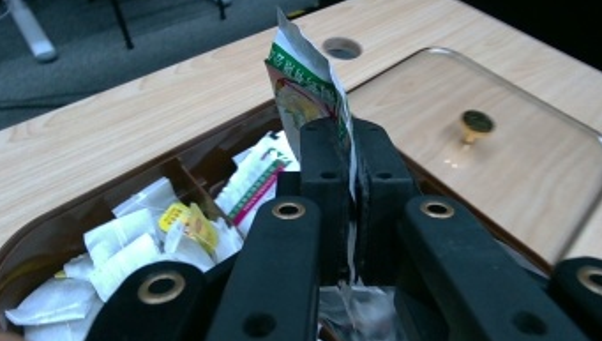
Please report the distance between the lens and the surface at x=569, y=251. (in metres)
Close to 0.309 metres.

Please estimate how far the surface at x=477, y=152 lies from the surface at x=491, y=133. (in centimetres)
Approximately 3.8 centimetres.

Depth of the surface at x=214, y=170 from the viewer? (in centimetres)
Roughly 30.2 centimetres from the viewpoint.

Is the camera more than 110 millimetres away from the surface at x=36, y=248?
Yes.

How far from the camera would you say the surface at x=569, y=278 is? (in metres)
The surface at x=569, y=278 sits about 0.059 metres away.

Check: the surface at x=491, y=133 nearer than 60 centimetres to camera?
Yes.

